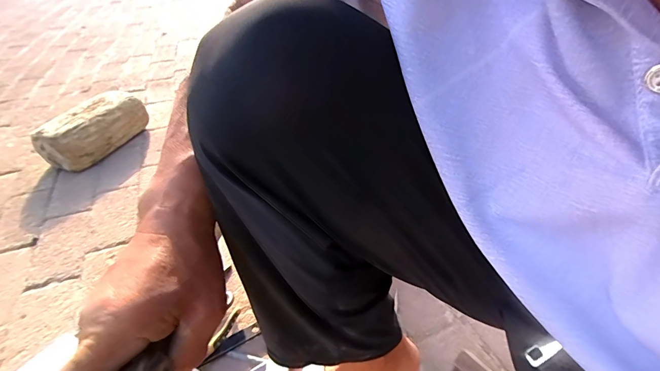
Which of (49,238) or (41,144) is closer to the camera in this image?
(49,238)

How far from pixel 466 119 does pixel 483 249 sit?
7.1 cm

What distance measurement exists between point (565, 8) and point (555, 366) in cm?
20.7

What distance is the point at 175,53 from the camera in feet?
5.496

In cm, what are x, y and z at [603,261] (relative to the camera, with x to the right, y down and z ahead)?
(12.8, 3.5, 17.3)

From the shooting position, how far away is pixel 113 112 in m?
1.012

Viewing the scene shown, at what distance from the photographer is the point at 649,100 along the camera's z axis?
14.2 cm

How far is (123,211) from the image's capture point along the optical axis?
2.756ft

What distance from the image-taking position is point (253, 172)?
21.0 centimetres

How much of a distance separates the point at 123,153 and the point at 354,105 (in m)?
1.005

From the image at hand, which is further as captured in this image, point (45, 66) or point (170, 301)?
point (45, 66)

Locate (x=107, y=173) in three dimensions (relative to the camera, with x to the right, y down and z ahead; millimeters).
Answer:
(-589, -33, 976)

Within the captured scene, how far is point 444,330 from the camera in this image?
0.617 m

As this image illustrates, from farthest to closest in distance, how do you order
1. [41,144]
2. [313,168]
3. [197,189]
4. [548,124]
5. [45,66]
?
[45,66] > [41,144] > [197,189] > [313,168] > [548,124]

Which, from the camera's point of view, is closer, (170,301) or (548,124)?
(548,124)

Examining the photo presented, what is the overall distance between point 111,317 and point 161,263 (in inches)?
1.60

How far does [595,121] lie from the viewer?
5.86 inches

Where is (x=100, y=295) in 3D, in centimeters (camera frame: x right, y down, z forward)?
(-14.3, 6.8, 22.9)

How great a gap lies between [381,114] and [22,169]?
1.165m

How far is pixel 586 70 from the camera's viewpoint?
14.7 cm

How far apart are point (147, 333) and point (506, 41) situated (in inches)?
10.12

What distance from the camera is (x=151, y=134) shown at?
109.6 cm

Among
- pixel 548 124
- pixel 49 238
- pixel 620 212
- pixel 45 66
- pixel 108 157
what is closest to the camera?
pixel 620 212
